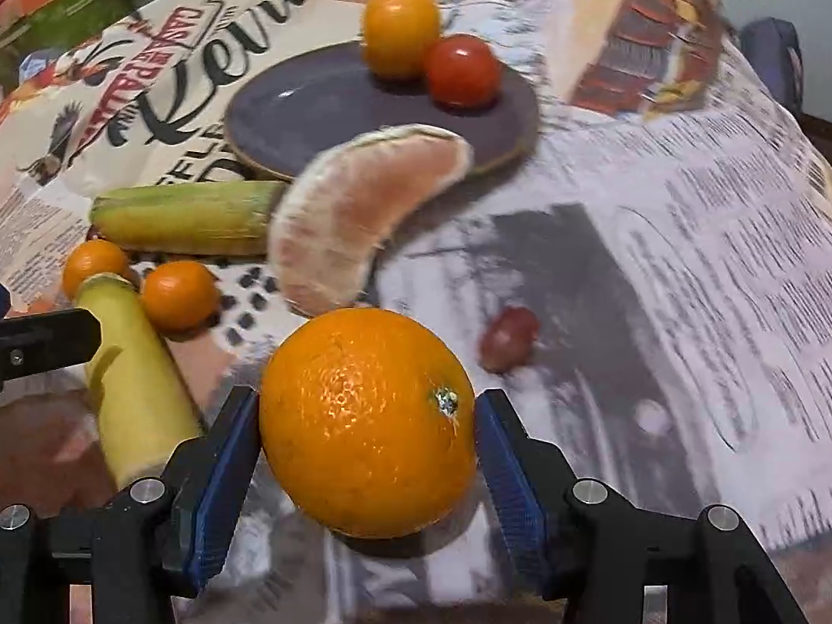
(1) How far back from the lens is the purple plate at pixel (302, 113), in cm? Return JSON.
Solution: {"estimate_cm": 29.1}
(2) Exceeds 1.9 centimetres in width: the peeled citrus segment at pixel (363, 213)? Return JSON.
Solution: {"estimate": true}
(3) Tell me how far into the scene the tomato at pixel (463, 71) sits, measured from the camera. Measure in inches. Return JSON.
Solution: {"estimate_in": 10.3}
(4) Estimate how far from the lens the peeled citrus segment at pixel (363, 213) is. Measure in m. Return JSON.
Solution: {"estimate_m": 0.193}
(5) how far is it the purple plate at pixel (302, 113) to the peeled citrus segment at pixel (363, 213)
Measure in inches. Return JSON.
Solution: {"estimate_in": 5.2}
